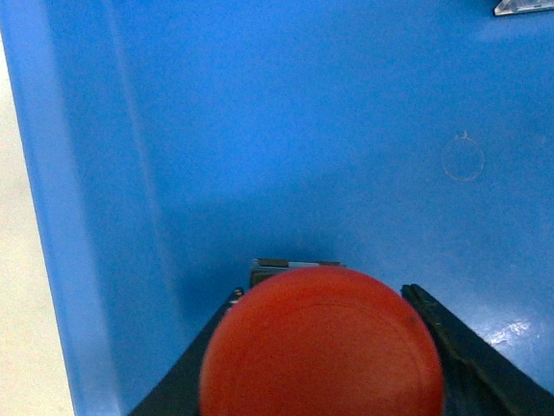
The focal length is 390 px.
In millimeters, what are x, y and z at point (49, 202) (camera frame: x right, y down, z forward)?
(-59, -1, 105)

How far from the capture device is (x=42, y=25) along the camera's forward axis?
0.115 metres

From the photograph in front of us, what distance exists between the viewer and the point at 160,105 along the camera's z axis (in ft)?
0.474

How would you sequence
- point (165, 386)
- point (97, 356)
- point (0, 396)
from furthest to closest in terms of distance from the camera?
1. point (0, 396)
2. point (97, 356)
3. point (165, 386)

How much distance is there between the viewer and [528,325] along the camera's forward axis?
0.439ft

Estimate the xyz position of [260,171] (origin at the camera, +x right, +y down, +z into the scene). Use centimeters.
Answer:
(-0.6, -1.3, 14.2)

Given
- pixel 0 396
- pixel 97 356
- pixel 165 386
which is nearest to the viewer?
pixel 165 386

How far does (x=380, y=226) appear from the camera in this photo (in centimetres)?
13.9

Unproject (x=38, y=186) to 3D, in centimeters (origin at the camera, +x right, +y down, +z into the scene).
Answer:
(-6.2, -0.6, 10.5)

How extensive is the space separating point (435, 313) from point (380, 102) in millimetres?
87

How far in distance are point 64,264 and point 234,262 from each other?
0.174ft

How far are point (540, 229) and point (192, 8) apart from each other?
6.01 inches

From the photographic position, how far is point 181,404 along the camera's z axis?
63 mm

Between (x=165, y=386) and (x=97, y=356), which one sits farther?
(x=97, y=356)

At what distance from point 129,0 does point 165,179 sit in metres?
0.069

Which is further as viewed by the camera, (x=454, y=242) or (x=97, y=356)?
(x=454, y=242)

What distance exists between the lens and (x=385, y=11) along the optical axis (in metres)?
0.150

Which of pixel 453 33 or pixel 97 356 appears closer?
pixel 97 356

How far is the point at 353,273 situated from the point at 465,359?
1.07 inches

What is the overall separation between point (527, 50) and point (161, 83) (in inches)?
5.51

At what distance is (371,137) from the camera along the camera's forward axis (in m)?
0.143

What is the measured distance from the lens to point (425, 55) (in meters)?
0.148

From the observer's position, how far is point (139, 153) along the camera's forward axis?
0.459ft
